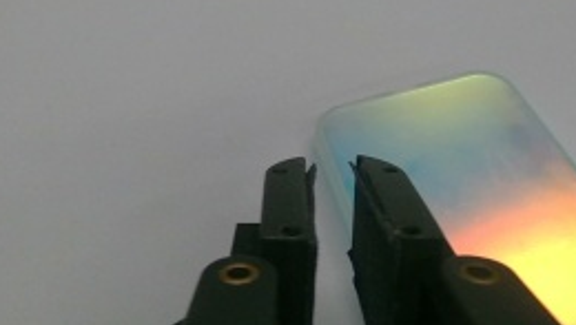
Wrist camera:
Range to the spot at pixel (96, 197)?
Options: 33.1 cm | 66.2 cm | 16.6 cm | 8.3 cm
16.6 cm
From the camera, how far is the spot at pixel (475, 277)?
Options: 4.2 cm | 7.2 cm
7.2 cm
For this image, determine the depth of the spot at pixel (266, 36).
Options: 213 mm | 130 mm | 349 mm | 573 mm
213 mm
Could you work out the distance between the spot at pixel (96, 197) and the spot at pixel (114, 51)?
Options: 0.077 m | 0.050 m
0.077 m
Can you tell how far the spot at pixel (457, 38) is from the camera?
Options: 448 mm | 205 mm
205 mm
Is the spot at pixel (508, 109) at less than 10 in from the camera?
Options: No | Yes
Yes
